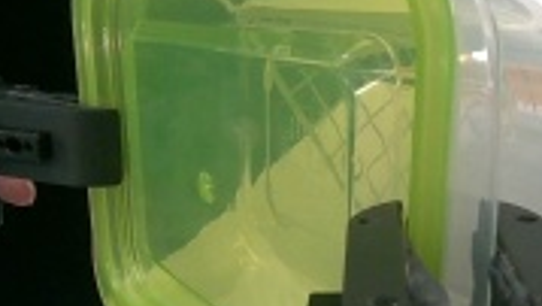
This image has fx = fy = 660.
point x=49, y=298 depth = 1273 millimeters.
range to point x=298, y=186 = 191 millimeters.
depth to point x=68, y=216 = 1251 millimeters.
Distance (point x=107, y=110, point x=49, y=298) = 1154 millimeters.
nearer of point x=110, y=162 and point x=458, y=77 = Point x=458, y=77.
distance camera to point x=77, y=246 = 1266 millimeters.
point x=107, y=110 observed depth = 211 millimeters.
